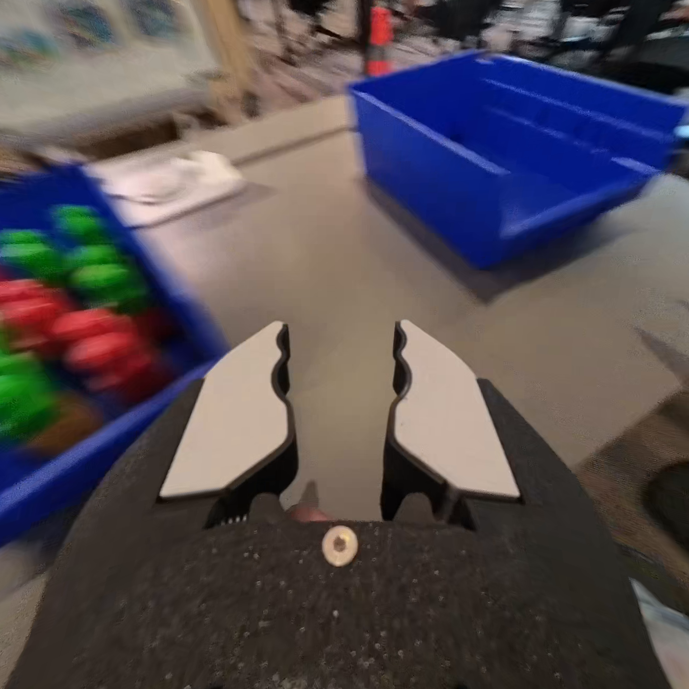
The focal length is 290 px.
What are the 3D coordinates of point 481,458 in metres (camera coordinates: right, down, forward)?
(0.032, 0.027, 0.068)

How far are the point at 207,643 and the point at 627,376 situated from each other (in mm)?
309

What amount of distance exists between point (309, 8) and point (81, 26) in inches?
188.09

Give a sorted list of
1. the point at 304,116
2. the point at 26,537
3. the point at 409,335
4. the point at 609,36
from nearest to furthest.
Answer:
1. the point at 409,335
2. the point at 26,537
3. the point at 304,116
4. the point at 609,36

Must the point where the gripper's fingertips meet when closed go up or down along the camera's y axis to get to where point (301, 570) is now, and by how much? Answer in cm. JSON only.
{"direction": "down", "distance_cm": 4.5}

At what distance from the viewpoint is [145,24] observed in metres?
0.296

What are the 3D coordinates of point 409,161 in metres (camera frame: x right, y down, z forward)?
(0.072, -0.201, 0.317)

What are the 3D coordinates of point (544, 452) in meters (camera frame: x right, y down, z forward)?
(0.048, 0.026, 0.069)

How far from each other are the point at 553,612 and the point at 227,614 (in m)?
0.047

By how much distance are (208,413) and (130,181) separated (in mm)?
575

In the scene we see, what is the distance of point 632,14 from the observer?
1.281m

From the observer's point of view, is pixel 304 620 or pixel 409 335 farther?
pixel 409 335

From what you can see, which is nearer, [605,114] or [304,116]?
[605,114]

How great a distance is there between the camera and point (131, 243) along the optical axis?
0.246 meters

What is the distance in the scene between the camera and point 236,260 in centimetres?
34.9

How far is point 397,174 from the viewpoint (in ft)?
1.170

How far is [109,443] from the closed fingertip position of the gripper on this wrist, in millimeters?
167

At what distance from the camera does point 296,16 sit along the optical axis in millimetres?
4337

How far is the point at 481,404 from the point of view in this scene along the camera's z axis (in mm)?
82

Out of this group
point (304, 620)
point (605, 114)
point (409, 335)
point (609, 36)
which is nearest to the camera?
point (304, 620)

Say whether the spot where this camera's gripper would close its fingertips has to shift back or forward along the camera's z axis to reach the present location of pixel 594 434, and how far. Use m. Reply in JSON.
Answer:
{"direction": "forward", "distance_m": 0.064}

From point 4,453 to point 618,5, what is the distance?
400.7cm

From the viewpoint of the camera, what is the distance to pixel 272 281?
32.4 cm

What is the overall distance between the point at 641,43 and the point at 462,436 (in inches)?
86.58

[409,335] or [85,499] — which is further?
[85,499]

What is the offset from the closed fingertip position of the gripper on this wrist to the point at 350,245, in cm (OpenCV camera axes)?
(0.8, -11.0, 20.5)

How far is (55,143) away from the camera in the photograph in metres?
0.296
